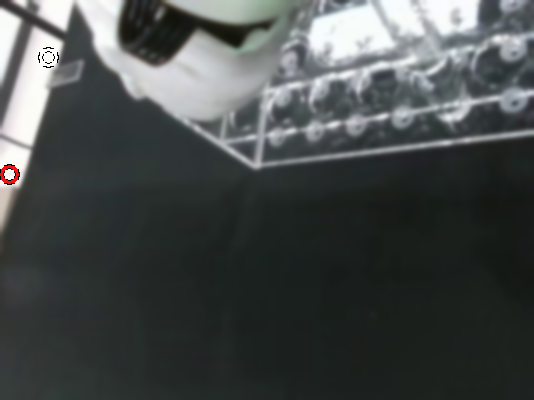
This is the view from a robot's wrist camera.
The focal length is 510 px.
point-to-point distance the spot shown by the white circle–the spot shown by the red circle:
51.4 cm
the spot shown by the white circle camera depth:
209.9 cm
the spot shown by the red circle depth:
196.8 cm
